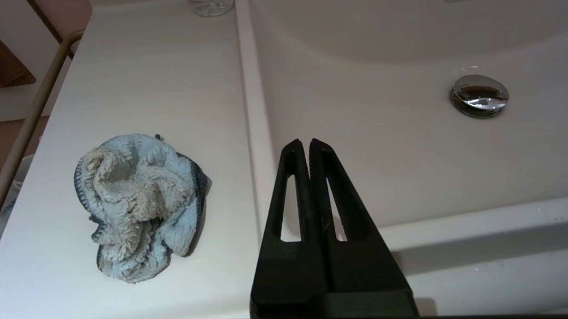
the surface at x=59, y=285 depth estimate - 0.23 m.
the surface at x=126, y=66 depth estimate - 0.40 m.
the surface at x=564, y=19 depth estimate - 0.42 m.
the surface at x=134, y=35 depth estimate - 0.44 m.
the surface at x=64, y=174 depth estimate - 0.29 m.
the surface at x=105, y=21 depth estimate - 0.47 m.
